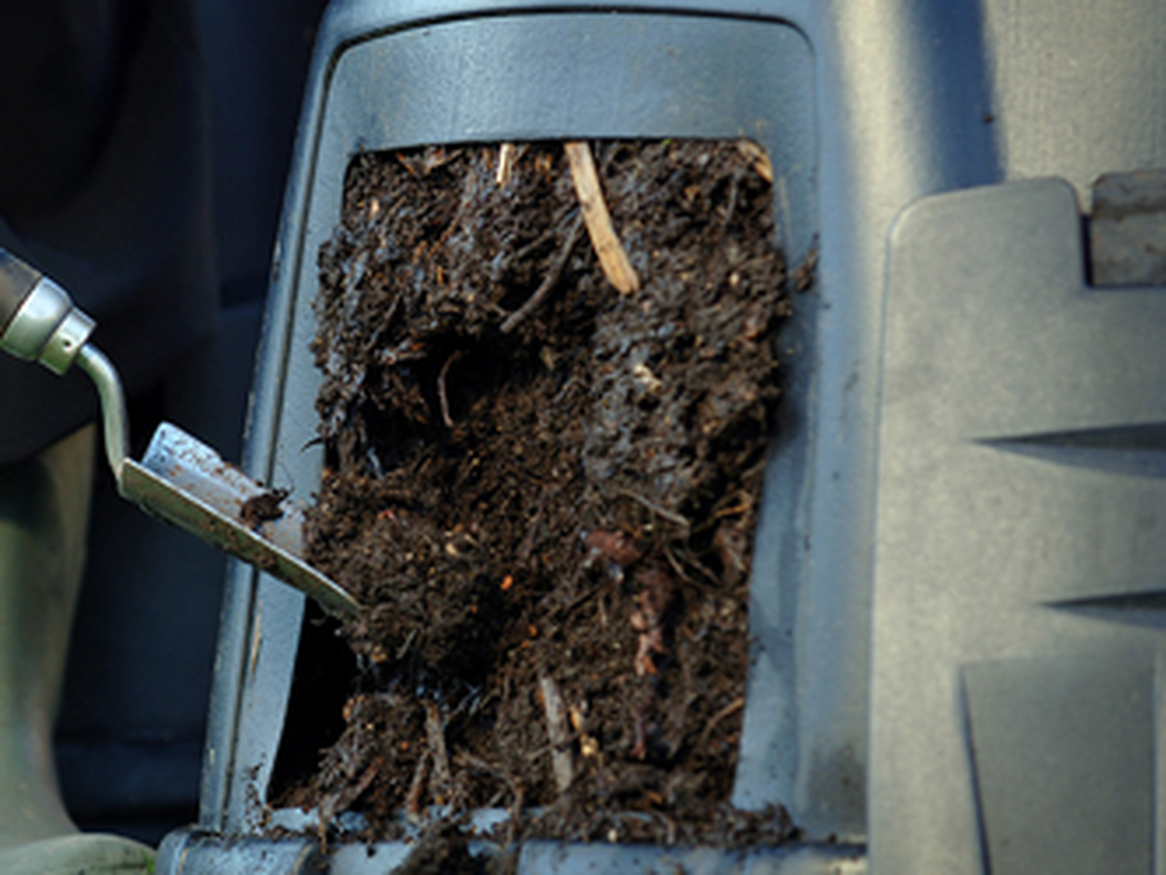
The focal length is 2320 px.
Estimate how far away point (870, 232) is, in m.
0.989
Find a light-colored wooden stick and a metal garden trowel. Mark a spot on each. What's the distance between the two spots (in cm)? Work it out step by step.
Light-colored wooden stick: pixel (600, 218), depth: about 105.6 cm
Metal garden trowel: pixel (173, 449), depth: about 115.5 cm
Gap in the image plane: about 22.7 cm
Depth gap = 115.5 - 105.6 = 9.9 cm
Total distance = sqrt(gap in the image plane^2 + depth gap^2) = sqrt(22.7^2 + 9.9^2) = 24.8 cm
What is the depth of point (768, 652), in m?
0.986
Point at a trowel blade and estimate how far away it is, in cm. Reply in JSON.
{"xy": [218, 512], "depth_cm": 111.5}
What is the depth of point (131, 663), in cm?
160.9
